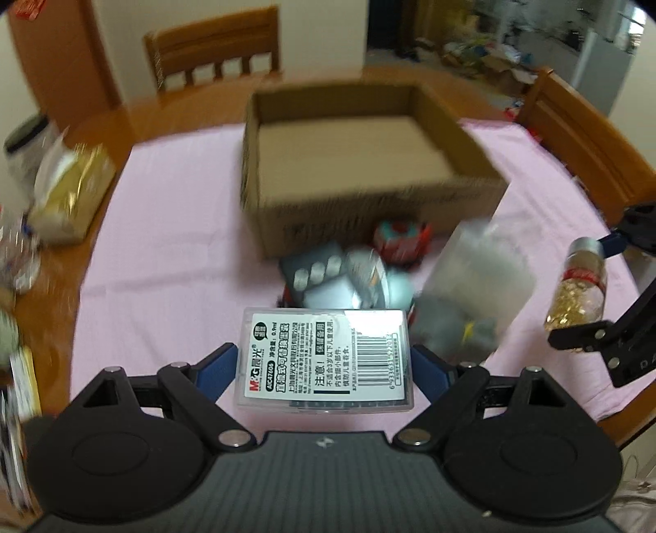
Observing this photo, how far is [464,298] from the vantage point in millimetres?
234

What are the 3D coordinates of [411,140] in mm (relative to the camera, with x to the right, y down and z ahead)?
(123, -191, 389)

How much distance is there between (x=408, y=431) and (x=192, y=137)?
48.8cm

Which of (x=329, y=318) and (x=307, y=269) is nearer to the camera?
(x=329, y=318)

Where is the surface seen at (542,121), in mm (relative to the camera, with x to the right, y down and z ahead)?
(491, -349, 490)

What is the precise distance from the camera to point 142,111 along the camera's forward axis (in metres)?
0.493

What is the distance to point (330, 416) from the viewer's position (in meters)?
0.220

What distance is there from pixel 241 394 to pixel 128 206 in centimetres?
33.6

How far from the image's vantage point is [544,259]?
0.301 metres

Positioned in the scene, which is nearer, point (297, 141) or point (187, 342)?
point (187, 342)

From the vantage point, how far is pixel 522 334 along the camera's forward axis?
0.254m

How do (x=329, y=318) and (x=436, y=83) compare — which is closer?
(x=329, y=318)

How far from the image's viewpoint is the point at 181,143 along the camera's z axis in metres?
0.405

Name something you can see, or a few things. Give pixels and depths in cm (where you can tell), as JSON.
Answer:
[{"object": "bottle", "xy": [578, 287], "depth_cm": 16.1}, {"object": "flat clear plastic case", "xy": [328, 349]}, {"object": "open cardboard box", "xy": [369, 213], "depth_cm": 25.4}, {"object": "tissue pack", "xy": [69, 192], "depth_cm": 28.3}]

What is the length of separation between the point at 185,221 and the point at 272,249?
0.129m

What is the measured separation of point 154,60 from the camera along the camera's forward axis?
0.590m

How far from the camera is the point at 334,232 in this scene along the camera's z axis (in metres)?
0.267

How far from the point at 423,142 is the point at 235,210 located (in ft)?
0.892
